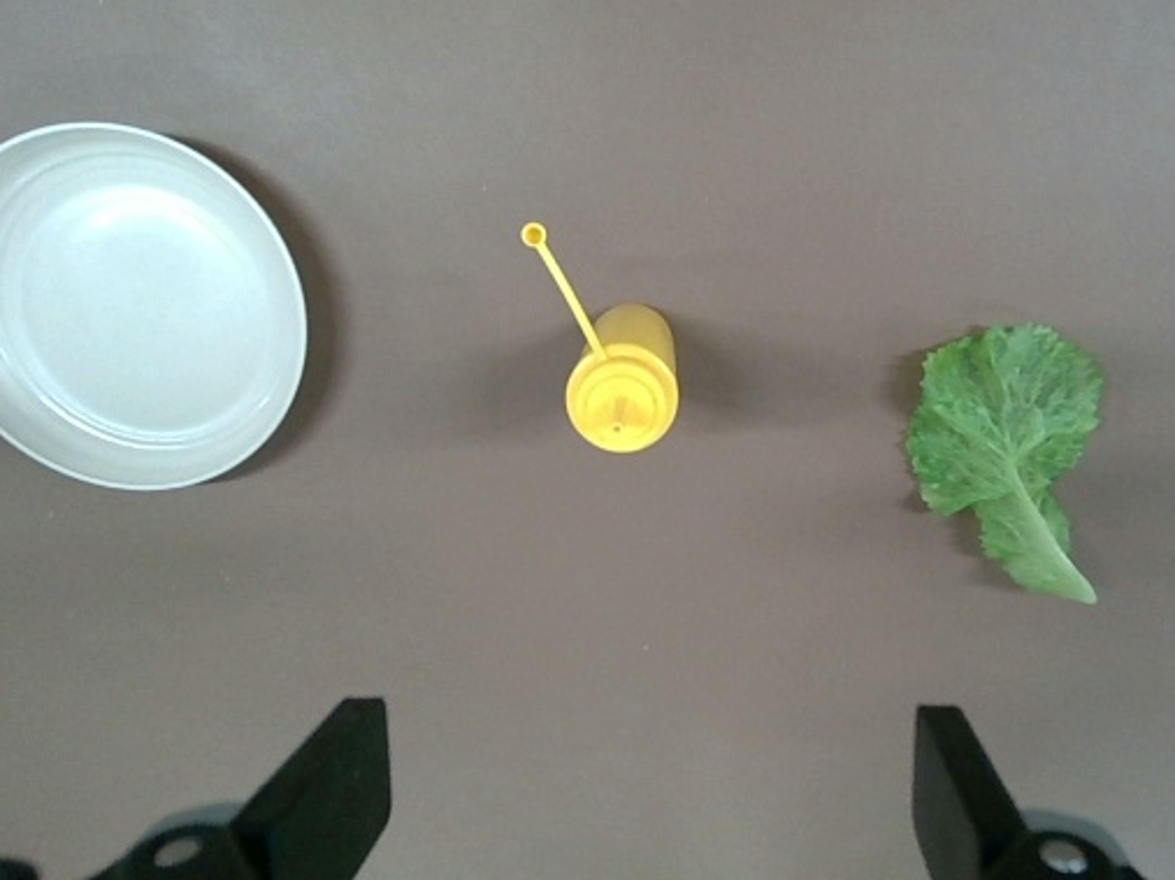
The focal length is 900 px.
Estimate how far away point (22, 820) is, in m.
0.581
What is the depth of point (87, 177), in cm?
48.3
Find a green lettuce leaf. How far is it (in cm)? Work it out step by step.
Pixel: (1004, 419)
Endpoints: (999, 562), (1007, 328)
Apparent size = sqrt((1007 - 999)**2 + (562 - 328)**2) = 234 px
Actual size ~ 13.9 cm
Distance from the camera = focal length * actual size / apparent size = 900 * 13.9 / 234 = 53.5 cm
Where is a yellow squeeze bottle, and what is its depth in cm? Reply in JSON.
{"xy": [623, 381], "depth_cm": 37.0}
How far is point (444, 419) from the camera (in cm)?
52.7
